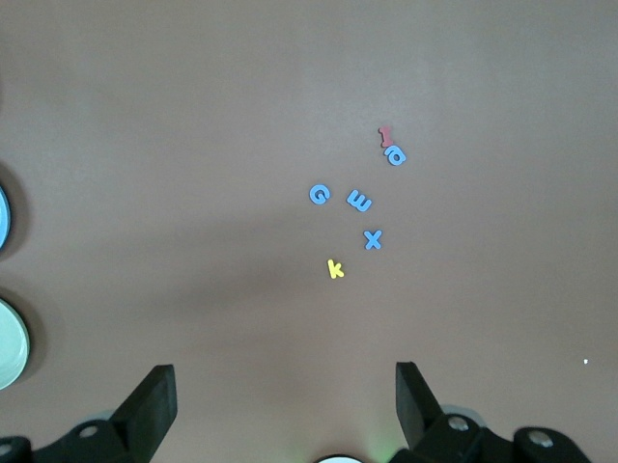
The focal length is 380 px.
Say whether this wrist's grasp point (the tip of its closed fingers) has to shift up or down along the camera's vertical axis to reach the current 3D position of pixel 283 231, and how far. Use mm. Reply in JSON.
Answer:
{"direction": "up", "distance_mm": 61}

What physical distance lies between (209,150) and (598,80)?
62.4cm

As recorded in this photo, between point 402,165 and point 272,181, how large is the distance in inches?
8.38

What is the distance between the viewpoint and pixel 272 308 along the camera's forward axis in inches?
25.95

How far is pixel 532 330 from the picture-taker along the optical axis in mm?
663

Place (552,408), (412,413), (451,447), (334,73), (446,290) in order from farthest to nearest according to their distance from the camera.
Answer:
(552,408), (446,290), (334,73), (412,413), (451,447)

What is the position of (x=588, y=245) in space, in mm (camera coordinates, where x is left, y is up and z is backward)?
(-474, -21, -631)

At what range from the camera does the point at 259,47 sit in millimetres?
575

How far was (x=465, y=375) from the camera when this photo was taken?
0.682 m

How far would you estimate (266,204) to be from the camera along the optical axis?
2.043 ft

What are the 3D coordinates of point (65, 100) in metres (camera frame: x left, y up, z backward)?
(0.394, 0.212, -0.593)

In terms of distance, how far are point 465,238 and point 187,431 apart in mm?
627

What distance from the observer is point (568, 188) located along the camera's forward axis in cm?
61.2

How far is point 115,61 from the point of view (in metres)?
0.580

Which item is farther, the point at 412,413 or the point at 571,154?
the point at 571,154

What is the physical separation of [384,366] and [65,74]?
2.380 ft

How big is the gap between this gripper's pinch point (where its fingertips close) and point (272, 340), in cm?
52.8

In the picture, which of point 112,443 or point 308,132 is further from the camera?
point 308,132

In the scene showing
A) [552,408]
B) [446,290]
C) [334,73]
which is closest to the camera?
[334,73]

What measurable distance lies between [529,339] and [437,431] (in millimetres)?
682

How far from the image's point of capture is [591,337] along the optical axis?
66.4cm

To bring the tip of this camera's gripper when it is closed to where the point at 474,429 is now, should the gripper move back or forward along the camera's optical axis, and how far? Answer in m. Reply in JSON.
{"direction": "back", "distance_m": 0.063}

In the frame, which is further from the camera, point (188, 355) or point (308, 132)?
point (188, 355)

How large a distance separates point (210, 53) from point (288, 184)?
236 millimetres

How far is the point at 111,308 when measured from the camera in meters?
0.662

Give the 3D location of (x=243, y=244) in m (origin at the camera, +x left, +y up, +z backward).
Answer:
(0.114, -0.020, -0.637)

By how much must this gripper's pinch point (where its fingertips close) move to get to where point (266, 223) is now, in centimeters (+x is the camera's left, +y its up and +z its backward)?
(6.3, 7.6, -46.5)
